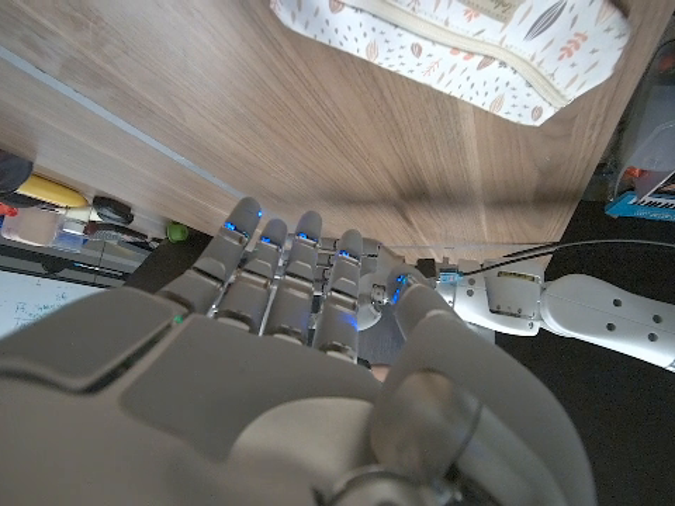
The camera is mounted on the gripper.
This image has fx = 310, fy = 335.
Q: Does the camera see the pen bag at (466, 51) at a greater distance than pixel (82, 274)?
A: Nope
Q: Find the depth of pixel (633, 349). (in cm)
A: 32.9 cm from the camera.
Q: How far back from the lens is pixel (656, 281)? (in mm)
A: The depth is 1502 mm.
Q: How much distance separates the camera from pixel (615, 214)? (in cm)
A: Close to 152.5 cm.
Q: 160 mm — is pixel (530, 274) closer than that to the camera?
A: Nope
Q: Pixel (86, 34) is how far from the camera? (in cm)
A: About 24.7 cm from the camera.
